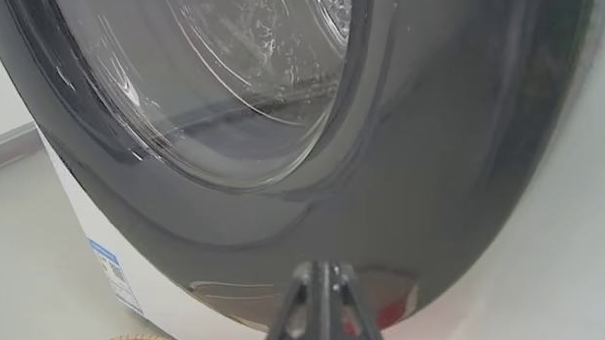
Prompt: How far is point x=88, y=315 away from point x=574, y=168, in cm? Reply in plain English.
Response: The distance separating point x=88, y=315 and point x=574, y=168 is roughly 63.1 centimeters.

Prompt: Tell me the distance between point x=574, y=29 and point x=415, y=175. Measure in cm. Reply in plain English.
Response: The actual distance between point x=574, y=29 and point x=415, y=175 is close to 6.9 centimeters.

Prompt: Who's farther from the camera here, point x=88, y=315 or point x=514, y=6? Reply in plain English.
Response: Of point x=88, y=315 and point x=514, y=6, the more distant from the viewpoint is point x=88, y=315.

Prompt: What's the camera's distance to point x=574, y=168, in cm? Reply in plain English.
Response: The camera's distance to point x=574, y=168 comes out to 17.4 centimeters.

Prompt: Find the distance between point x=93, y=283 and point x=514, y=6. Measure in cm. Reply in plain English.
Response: The distance of point x=93, y=283 from point x=514, y=6 is about 68.7 centimeters.

